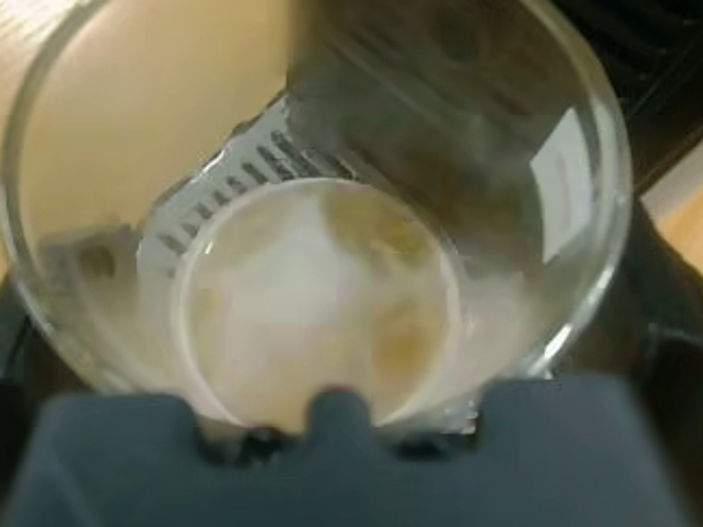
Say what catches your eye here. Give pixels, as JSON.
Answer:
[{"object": "clear glass tumbler", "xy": [313, 163]}]

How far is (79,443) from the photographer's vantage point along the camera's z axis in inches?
2.09

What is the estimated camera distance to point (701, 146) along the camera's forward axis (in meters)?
0.12

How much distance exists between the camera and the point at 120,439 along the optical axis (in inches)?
2.11

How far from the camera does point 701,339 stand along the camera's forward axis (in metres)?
0.08

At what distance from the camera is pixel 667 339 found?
81 mm
